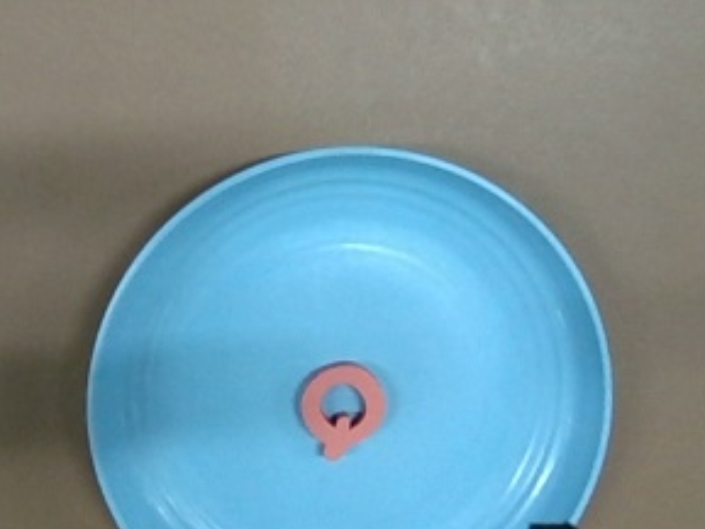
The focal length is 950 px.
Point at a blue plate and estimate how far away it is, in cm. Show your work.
Pixel: (389, 264)
Edges: (89, 401), (611, 401)
Apparent size = 611 - 89 = 522 px
Physical size ≈ 19.6 cm
Depth = focal length * physical size / apparent size = 950 * 19.6 / 522 = 35.7 cm
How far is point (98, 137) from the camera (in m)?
0.363
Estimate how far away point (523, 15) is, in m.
0.365
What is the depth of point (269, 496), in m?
0.372
